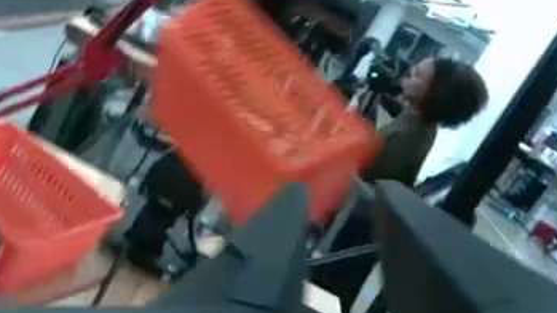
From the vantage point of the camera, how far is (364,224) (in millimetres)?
1820

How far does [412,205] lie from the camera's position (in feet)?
0.294

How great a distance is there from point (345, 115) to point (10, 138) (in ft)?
1.156

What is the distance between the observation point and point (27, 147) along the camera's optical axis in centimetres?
49.1

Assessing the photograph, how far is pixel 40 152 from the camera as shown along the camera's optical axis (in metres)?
0.487

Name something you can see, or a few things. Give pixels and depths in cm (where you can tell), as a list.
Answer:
- seated person (428, 112)
- orange basket (252, 110): 27.7 cm

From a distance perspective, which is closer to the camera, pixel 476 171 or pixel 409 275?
pixel 409 275

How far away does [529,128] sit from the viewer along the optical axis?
0.666 meters

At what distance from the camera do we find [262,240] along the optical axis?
76mm

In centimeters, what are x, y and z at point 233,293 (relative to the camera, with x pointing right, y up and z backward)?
(-0.5, -1.6, -6.2)

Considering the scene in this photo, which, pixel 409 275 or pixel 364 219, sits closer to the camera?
pixel 409 275

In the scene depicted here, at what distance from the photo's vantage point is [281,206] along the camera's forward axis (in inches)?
3.57

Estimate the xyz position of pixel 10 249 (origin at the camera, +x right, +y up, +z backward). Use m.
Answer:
(-0.184, -0.063, -0.368)

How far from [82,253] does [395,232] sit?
1.352ft

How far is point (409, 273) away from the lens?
8.1 cm

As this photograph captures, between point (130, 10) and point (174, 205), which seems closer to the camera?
point (130, 10)

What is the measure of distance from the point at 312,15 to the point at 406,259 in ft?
1.078

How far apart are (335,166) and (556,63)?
50.4 cm
